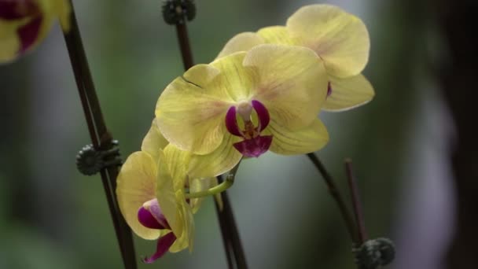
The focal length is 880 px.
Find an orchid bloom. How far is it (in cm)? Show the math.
Position in the image: (245, 108)
Edge pixels: (160, 130), (325, 86)
Size in the image = sqrt((325 - 160)^2 + (130 - 86)^2) = 171 px
True size ≈ 8.6 cm
Depth = focal length * true size / size in the image = 880 * 8.6 / 171 = 44.3 cm
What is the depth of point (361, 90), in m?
0.488
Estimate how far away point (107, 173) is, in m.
0.454
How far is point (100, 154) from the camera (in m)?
0.441
